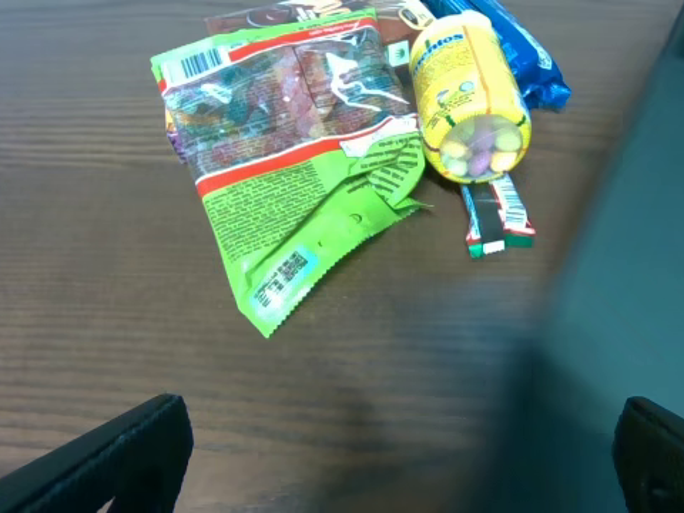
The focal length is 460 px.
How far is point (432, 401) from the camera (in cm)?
20.9
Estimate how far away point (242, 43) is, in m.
0.27
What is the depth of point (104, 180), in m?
0.30
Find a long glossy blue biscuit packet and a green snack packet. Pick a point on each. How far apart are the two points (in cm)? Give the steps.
Long glossy blue biscuit packet: at (535, 70), depth ≈ 30.8 cm
Green snack packet: at (288, 107), depth ≈ 25.8 cm
Offset across the image ≈ 15.8 cm
Depth offset = 30.8 − 25.8 = 5.0 cm
Straight-line distance = √(offset across the image² + depth offset²) = √(15.8² + 5.0²) = 16.6 cm
